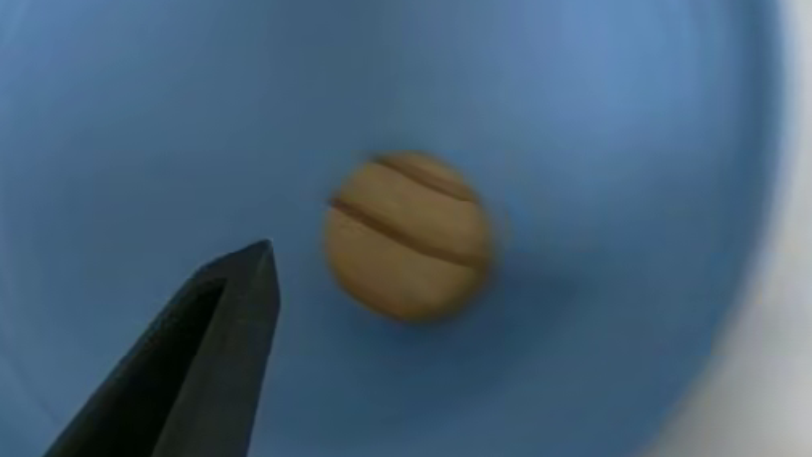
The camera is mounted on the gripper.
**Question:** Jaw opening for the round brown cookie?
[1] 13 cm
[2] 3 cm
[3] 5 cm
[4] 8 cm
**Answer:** 2

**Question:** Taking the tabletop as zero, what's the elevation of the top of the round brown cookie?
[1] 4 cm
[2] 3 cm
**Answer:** 2

